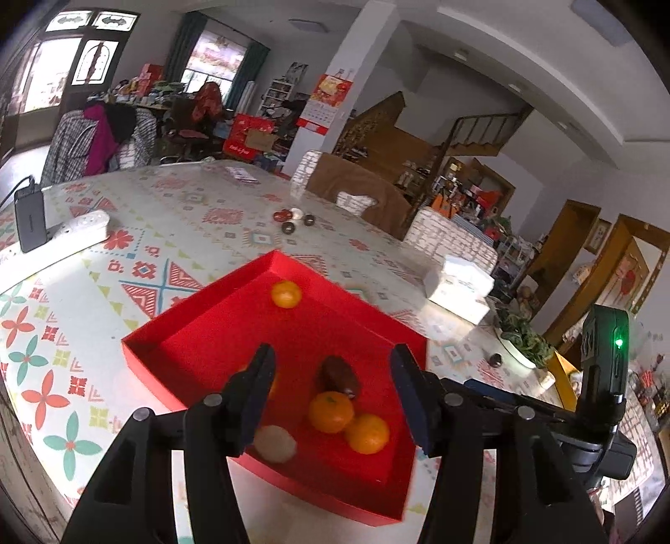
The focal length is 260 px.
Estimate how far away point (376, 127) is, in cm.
363.9
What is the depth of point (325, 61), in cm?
407.4
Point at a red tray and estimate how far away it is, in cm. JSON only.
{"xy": [143, 350], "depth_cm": 15.7}
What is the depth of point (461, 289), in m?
0.460
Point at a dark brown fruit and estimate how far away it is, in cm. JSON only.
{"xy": [337, 375], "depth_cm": 21.1}
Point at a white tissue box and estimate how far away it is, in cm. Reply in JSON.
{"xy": [459, 289], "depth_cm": 46.0}
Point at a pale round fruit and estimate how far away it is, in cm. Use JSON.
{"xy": [274, 444], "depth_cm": 14.3}
